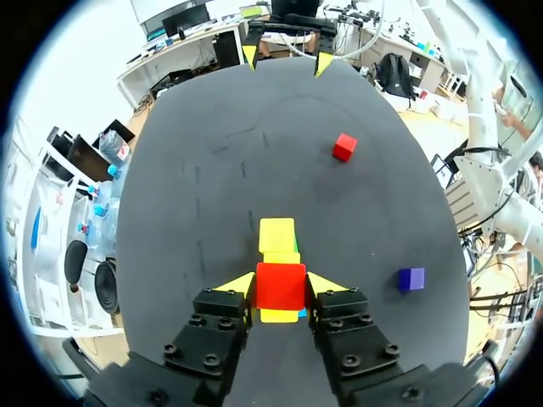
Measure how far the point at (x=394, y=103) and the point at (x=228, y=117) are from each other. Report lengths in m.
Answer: 1.800 m
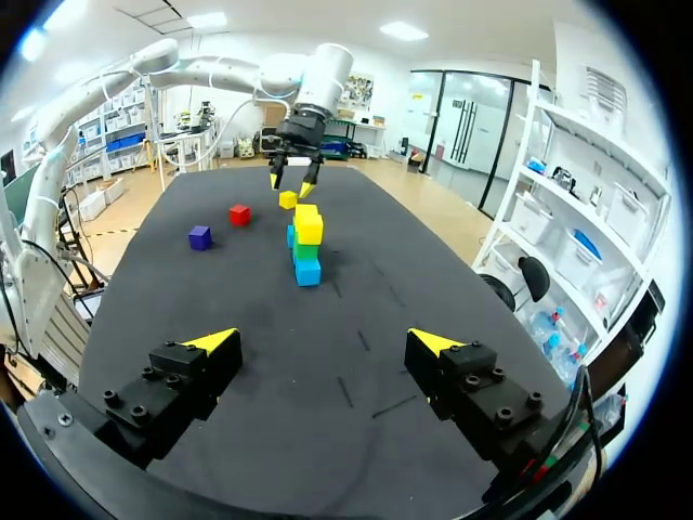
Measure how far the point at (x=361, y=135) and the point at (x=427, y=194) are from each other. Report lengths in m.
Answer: 2.118 m
